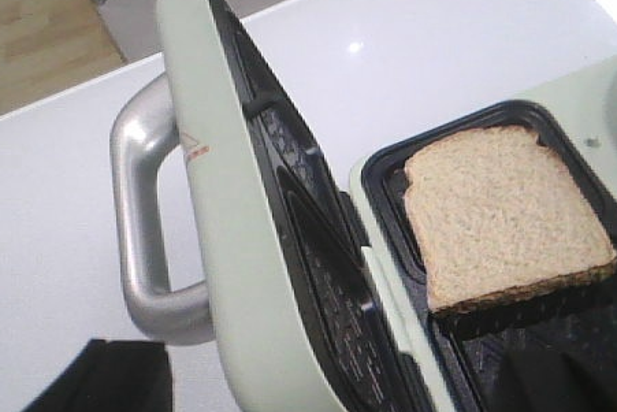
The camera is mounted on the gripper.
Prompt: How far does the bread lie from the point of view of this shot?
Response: 402 millimeters

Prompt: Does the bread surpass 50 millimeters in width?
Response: Yes

